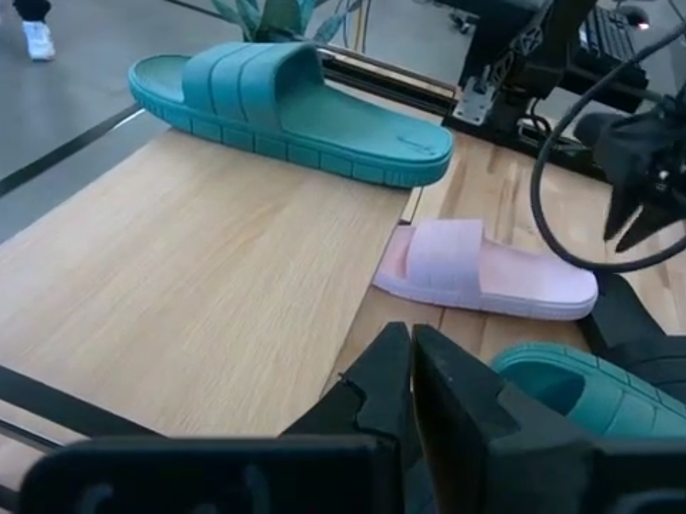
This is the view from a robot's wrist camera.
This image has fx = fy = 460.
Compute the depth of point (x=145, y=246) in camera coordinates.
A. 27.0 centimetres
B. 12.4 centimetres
A.

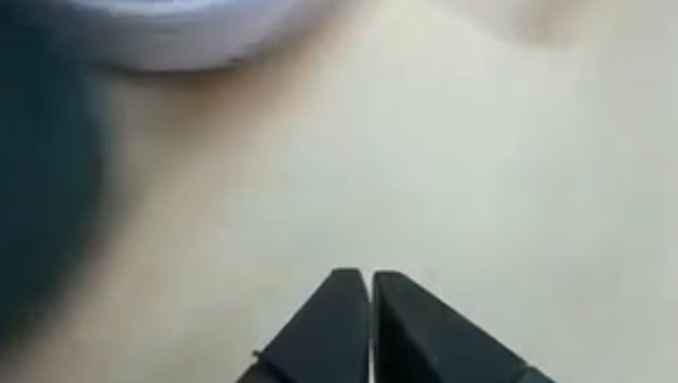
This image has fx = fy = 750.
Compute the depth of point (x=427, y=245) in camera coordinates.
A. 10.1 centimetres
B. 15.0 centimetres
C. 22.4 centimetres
B.

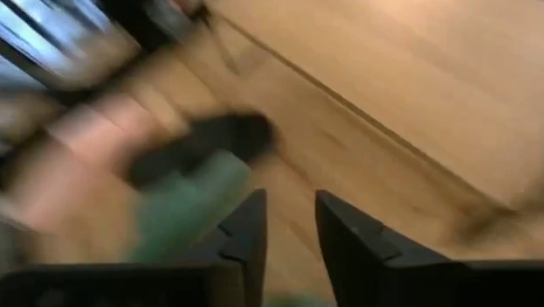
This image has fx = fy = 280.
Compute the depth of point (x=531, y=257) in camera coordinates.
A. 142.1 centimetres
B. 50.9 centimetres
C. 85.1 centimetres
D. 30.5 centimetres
D.

